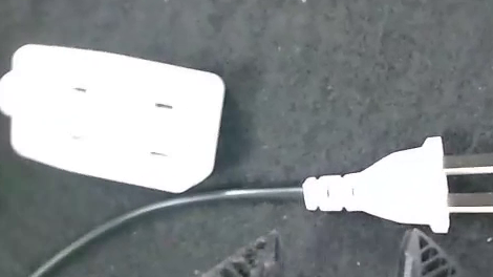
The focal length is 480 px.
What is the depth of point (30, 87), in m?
0.12
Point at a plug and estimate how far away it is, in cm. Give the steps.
Location: (403, 189)
Endpoints: (401, 223), (415, 148)
Apparent span = √((415 − 401)² + (223 − 148)²) = 76 px
Actual span ≈ 2.0 cm
Distance = focal length × actual span ÷ apparent span = 480 × 2.0 ÷ 76 = 12.6 cm
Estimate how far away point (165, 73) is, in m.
0.12
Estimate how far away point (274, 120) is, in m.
0.13
